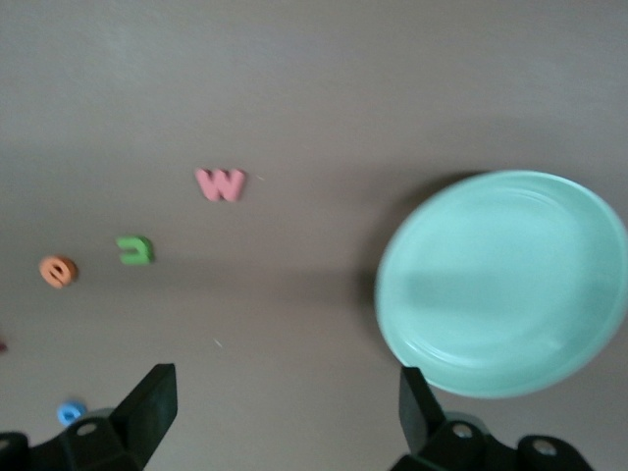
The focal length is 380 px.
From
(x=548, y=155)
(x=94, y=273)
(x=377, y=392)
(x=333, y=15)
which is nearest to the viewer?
(x=333, y=15)

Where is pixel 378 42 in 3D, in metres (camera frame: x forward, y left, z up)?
(0.272, -0.045, 0.140)

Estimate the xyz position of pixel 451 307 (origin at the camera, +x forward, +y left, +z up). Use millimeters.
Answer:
(326, -117, -61)

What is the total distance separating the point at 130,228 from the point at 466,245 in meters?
0.279

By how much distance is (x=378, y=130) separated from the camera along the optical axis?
0.290 meters

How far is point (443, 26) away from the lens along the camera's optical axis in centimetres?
26.8

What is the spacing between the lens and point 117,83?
0.285m

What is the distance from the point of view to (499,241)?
30.8 cm

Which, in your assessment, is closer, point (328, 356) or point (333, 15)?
point (333, 15)

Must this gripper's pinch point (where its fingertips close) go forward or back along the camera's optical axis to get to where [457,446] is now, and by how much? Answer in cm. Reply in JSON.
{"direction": "back", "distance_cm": 6.6}

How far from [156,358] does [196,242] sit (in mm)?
127

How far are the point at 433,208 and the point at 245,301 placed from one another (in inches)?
6.99

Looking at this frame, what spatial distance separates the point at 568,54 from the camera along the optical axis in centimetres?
27.1

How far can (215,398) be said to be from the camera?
37.0cm

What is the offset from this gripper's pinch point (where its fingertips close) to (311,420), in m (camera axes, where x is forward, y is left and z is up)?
(0.211, -0.006, -0.122)

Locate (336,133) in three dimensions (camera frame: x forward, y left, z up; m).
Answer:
(0.292, -0.015, 0.079)

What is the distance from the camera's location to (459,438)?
101 mm

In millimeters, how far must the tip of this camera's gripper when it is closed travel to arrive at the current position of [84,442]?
82

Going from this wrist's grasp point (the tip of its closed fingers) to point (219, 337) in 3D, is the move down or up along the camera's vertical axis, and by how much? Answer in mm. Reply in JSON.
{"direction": "down", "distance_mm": 32}

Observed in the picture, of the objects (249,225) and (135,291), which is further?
(135,291)

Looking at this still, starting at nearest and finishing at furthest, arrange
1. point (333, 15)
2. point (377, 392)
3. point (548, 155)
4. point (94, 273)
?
point (333, 15)
point (548, 155)
point (94, 273)
point (377, 392)

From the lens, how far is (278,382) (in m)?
0.362

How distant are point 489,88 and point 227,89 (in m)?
0.195

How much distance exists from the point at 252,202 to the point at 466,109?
0.591 ft

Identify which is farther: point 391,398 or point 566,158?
point 391,398

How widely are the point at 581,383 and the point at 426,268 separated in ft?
0.649

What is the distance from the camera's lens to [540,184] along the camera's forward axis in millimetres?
282
